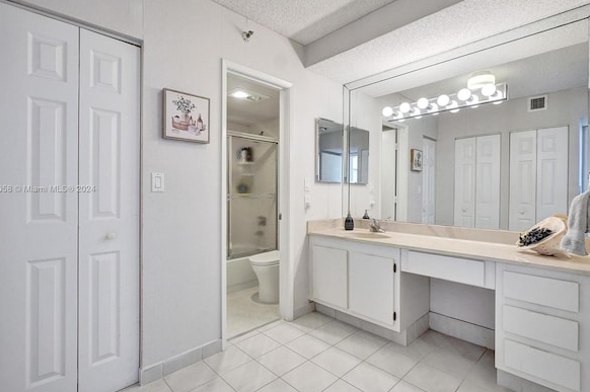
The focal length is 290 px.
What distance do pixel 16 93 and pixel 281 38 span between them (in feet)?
6.11

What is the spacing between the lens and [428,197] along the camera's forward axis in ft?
8.17

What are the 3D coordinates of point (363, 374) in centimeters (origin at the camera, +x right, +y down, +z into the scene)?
(43, 112, 185)

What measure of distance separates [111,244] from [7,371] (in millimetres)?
684

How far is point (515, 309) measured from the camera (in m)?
1.63

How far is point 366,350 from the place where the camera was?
212cm

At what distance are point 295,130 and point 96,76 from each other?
4.95 ft

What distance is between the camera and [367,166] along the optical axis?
2.98 m

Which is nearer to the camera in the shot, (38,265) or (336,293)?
(38,265)

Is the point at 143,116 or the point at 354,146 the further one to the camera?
the point at 354,146

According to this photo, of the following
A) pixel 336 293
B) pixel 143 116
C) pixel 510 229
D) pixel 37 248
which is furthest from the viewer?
pixel 336 293

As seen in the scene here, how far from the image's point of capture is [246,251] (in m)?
3.87

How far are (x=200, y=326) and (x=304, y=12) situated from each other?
2393 mm

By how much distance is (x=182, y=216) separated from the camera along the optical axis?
6.14 ft

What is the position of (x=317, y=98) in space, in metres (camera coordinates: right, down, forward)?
(0.22, -0.96, 2.79)

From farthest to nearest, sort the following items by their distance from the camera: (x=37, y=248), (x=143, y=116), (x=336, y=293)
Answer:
1. (x=336, y=293)
2. (x=143, y=116)
3. (x=37, y=248)

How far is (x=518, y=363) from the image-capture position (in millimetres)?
1620

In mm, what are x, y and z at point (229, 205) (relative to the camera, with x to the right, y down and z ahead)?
(-851, 115, 3711)

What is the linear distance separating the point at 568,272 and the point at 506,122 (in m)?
1.13

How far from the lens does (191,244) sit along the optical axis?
1.91 metres

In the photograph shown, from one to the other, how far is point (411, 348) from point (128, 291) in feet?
6.49

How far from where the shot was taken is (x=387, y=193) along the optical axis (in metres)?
2.81

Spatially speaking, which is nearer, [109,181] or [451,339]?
[109,181]
